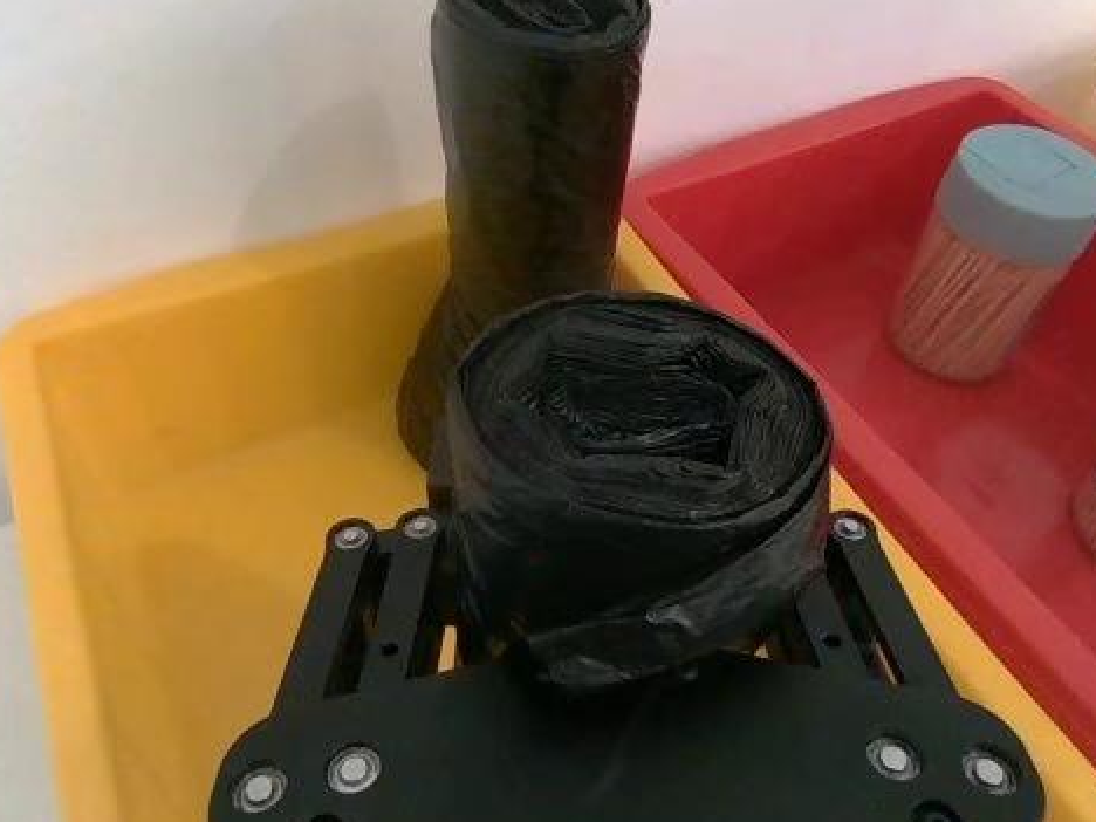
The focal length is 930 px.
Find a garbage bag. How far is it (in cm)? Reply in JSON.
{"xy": [537, 24], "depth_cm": 19.4}
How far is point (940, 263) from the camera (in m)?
0.325
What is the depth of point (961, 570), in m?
0.209
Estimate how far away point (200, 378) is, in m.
0.279
